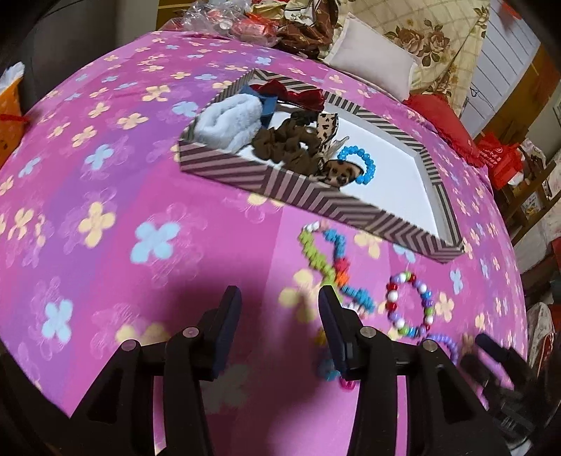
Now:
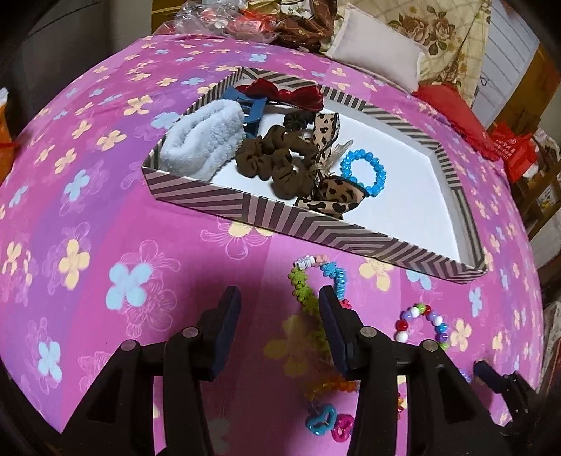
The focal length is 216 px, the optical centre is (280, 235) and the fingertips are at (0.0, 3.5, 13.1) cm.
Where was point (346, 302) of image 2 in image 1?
[345, 262]
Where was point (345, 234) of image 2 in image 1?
[344, 204]
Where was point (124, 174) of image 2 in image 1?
[149, 150]
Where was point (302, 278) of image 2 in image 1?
[310, 239]
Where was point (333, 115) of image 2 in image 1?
[334, 115]
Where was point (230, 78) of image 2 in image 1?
[244, 77]
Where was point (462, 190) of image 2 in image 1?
[443, 185]
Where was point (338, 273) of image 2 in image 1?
[338, 238]
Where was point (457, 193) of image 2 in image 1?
[438, 187]
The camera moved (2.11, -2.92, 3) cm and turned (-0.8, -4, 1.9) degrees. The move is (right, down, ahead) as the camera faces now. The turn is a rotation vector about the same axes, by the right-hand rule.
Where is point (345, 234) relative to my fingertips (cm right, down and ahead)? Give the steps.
In image 1: (344, 204)
Lens distortion: small
With the camera's turn undone = (344, 204) rotated by (0.8, 4, -1.9) degrees = (360, 198)
Parallax in y = 198 − 234 = -36 px
Pixels from centre = 198 − 235 = -37 px
Depth = (focal length × move down − pixels from centre × move ahead) ÷ parallax = (216 × (-2.92) − (-37) × 3) ÷ (-36) = (-630.72 − (-111)) ÷ (-36) = -519.72 ÷ (-36) = 14.4 cm
Right of the camera = (x − centre x) × depth ÷ focal length = (345 − 280) × 14.4 ÷ 216 = 4.3 cm
Down from the camera = (y − centre y) × depth ÷ focal length = (234 − 235) × 14.4 ÷ 216 = -0.1 cm
Offset = (right, down, depth) − fingertips = (4.3, -0.1, 14.4) − (0.0, 3.5, 13.1) = (4.3, -3.6, 1.3) cm
Would the fingertips close on that exact spot? no
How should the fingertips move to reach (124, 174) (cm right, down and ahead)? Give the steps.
In image 1: (149, 150)
Lens distortion: too large to triangulate
Depth ≈ 15.7 cm
Right of the camera ≈ -14.5 cm
Down from the camera ≈ -5.7 cm
Offset = (right, down, depth) − fingertips = (-14.5, -5.7, 15.7) − (0.0, 3.5, 13.1) = (-14.5, -9.2, 2.6) cm
Would the fingertips close on that exact spot? no
